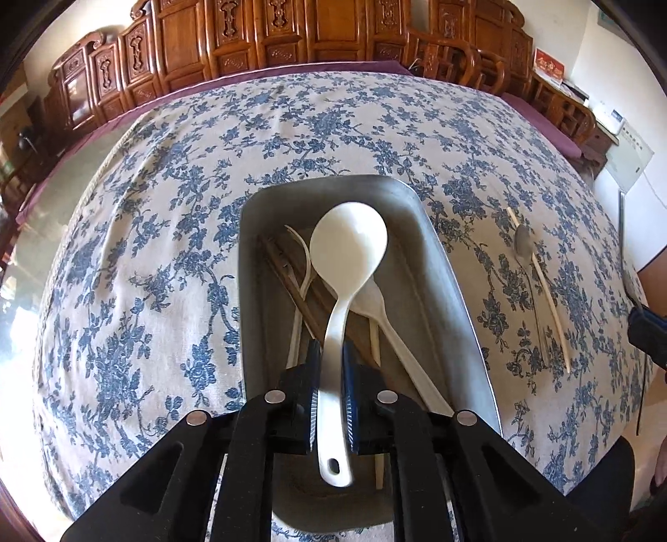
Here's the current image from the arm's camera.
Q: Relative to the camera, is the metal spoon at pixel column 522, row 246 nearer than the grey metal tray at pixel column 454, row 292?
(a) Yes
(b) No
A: (b) No
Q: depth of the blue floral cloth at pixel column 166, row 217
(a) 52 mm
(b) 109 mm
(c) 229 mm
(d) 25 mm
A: (c) 229 mm
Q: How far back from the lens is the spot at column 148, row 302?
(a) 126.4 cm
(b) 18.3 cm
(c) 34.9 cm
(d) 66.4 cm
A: (b) 18.3 cm
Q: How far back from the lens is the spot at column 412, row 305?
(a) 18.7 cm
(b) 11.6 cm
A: (a) 18.7 cm
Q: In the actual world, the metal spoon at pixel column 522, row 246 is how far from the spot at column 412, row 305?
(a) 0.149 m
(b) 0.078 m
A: (a) 0.149 m
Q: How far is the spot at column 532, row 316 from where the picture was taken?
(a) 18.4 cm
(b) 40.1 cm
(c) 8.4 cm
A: (a) 18.4 cm
